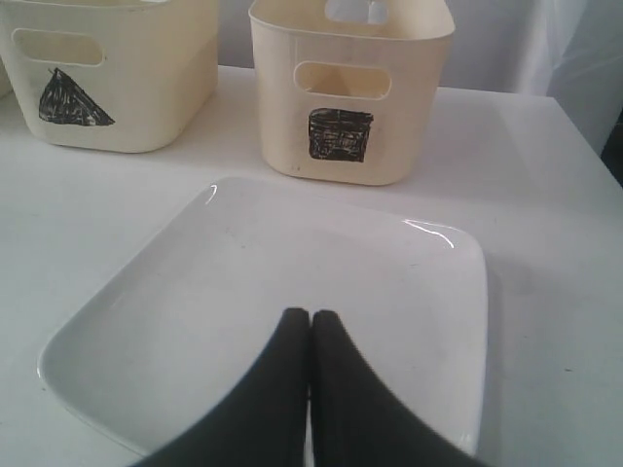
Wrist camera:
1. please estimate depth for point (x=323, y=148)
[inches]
Somewhere near 17.6 in.
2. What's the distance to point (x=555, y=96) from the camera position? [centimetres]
75.7 cm or so.
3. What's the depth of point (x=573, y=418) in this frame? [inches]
Around 11.1 in.
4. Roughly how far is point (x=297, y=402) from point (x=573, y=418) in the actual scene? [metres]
I get 0.272 m.
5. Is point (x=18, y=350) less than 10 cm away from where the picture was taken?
no
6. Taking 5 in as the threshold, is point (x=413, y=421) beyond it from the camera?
no
